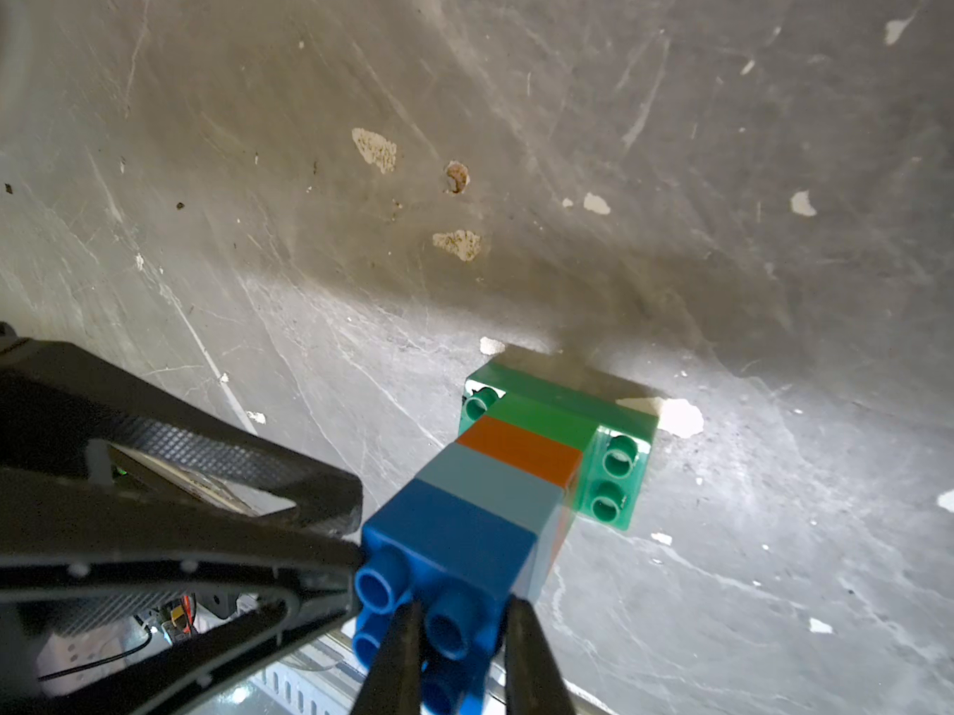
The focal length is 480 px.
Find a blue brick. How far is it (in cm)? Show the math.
Location: (449, 557)
Edges: (358, 572), (500, 624)
Span in the image = √((500 - 358)² + (624 - 572)²) = 151 px
Physical span ≈ 2.8 cm
Depth = focal length × physical span / span in the image = 480 × 2.8 / 151 = 8.9 cm
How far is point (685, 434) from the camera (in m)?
0.14
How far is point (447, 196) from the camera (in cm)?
15.6
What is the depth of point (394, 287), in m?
0.17
